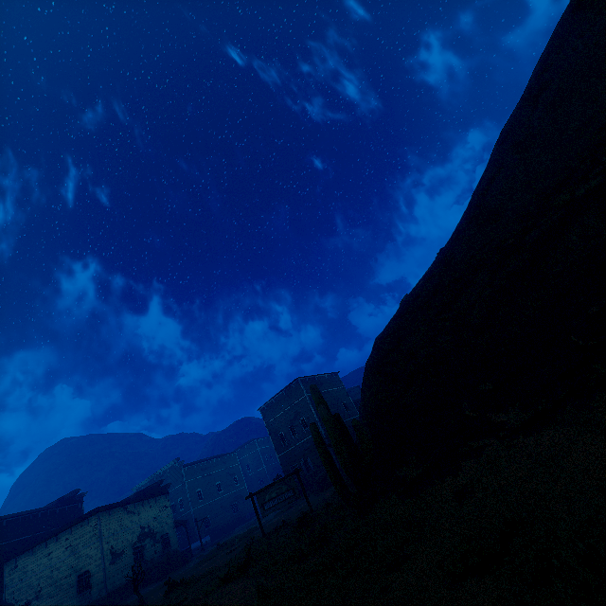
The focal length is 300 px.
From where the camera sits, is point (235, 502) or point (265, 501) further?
point (235, 502)

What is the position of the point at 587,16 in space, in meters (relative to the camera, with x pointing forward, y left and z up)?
(10.88, -10.22, 10.29)

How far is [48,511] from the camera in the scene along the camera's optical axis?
3441cm

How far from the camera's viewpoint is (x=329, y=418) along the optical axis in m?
9.80

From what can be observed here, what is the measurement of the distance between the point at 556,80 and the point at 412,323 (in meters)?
10.9

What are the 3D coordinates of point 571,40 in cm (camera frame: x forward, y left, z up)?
(1138, -1008, 986)

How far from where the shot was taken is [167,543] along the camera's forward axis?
34.2 m

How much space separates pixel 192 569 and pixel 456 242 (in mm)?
25700

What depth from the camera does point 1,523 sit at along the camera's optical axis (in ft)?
99.3

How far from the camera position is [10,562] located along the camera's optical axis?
2777 centimetres

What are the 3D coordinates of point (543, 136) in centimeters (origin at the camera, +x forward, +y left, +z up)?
(1186, -939, 650)

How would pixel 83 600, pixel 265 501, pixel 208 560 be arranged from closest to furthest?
pixel 265 501
pixel 208 560
pixel 83 600

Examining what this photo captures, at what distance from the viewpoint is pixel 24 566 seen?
27344 mm

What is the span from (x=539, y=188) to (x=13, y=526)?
2008 inches

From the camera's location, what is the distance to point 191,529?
147 ft

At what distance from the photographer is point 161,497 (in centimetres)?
3525

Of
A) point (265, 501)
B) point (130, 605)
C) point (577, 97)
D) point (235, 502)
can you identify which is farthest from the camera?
point (235, 502)

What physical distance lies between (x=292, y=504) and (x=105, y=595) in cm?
1646

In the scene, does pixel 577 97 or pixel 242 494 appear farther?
pixel 242 494

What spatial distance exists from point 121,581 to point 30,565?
8723 mm

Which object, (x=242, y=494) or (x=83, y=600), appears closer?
(x=83, y=600)

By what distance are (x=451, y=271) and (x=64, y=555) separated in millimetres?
38847

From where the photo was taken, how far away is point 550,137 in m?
11.6
